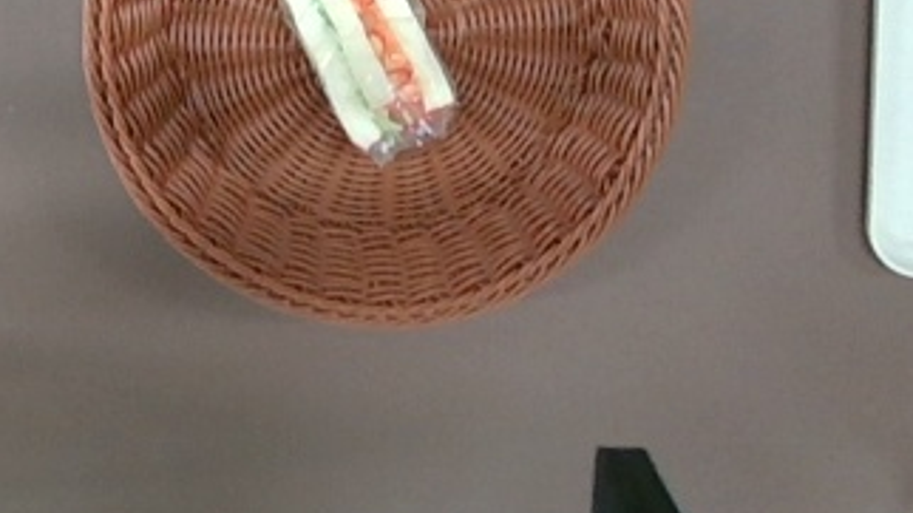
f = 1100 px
[INFO] shift to point the fingers at the sandwich: Right 12 millimeters / up 41 millimeters.
[INFO] the sandwich depth value: 483 millimeters.
[INFO] the round reddish-brown wicker basket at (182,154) L-R distance from jaws: Left 77 millimeters.
[INFO] forward reach from the jaw tips to the round reddish-brown wicker basket: 406 millimeters.
